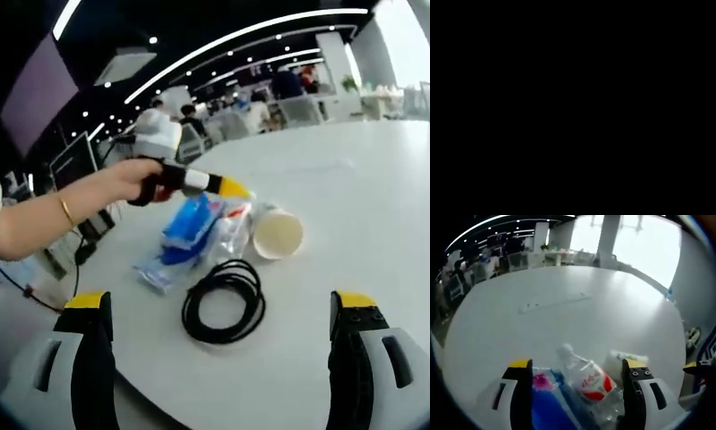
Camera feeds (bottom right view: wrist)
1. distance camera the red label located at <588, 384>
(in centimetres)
about 10.9 centimetres
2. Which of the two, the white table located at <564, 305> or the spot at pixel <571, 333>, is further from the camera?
the white table located at <564, 305>
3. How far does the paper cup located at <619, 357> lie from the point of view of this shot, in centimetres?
about 14.4 centimetres
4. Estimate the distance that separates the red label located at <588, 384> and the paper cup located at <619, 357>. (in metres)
about 0.072 metres
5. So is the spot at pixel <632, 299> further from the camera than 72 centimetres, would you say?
no
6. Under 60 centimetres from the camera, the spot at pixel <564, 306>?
yes
